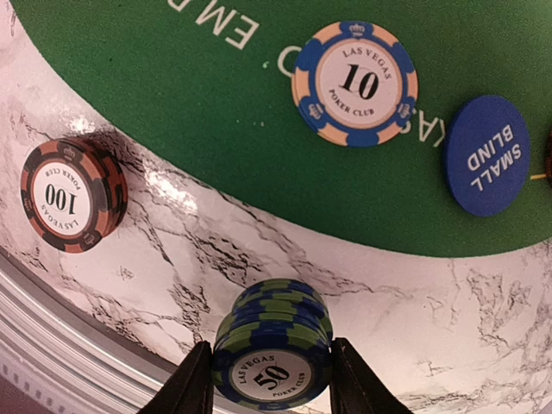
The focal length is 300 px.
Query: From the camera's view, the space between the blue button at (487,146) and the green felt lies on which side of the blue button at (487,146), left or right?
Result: left
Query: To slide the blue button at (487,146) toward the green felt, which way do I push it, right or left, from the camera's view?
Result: left
